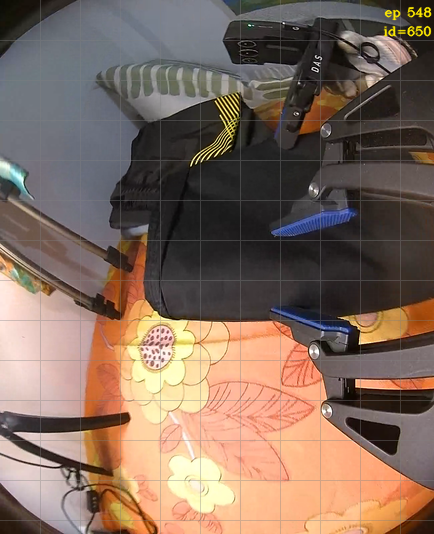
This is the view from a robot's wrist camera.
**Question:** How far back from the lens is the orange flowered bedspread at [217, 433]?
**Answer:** 5.2 inches.

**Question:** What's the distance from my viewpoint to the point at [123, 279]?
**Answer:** 12.3 inches.

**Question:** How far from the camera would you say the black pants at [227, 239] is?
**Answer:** 6.6 inches.

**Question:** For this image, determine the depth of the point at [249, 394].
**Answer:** 5.4 inches.

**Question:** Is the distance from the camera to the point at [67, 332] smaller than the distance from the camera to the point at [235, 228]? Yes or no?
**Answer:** No.

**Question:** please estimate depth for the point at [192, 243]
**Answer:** 7.0 inches.

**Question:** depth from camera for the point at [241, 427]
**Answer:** 5.0 inches.

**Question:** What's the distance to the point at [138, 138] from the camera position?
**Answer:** 12.7 inches.

